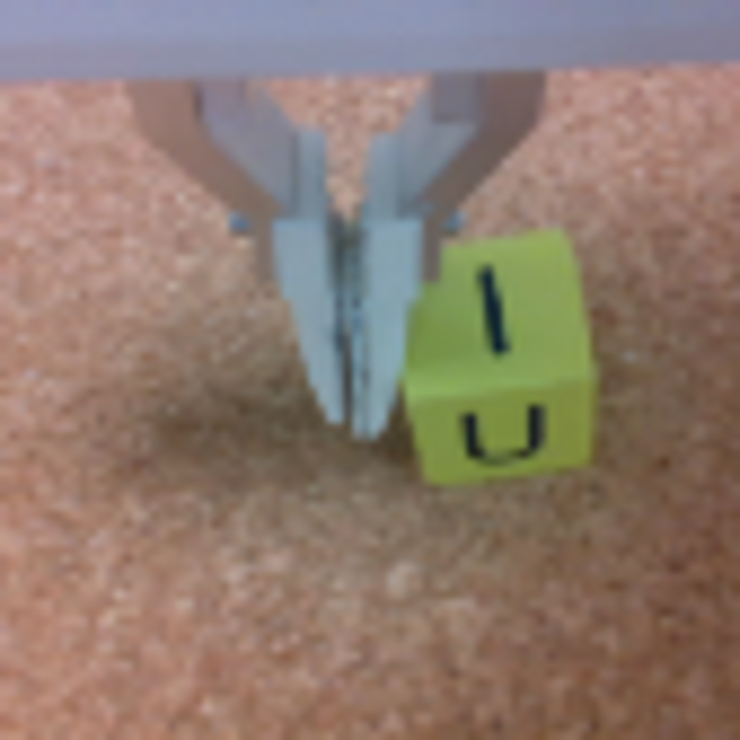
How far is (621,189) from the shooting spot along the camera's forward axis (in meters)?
0.226

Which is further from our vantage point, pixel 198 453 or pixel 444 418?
pixel 444 418

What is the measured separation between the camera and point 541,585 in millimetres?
177

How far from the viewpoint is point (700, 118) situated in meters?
0.234

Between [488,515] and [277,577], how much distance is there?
0.044m

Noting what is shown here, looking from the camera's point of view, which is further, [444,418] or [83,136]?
[83,136]

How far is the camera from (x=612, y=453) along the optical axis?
7.45 inches

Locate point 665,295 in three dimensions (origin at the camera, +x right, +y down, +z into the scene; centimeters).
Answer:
(6.4, -1.7, 20.8)

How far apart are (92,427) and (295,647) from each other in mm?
71

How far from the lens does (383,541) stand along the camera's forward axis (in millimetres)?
186

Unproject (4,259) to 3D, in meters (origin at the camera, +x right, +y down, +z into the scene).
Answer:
(-0.097, -0.029, 0.241)

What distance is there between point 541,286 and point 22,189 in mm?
142

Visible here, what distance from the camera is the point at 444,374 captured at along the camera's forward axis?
232mm

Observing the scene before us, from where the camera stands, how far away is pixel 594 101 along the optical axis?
0.796 feet

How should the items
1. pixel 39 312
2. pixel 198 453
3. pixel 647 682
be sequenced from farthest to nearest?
pixel 39 312 → pixel 198 453 → pixel 647 682

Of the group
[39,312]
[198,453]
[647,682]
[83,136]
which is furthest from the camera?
[83,136]

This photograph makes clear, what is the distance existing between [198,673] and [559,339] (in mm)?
116

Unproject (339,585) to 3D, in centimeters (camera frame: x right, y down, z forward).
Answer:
(-0.8, 4.2, 18.3)

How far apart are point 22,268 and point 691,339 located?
0.539 feet

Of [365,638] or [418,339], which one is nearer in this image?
[365,638]

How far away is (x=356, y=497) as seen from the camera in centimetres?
19.2

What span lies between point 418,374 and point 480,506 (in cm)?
5.4

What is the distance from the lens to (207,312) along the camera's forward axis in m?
0.224
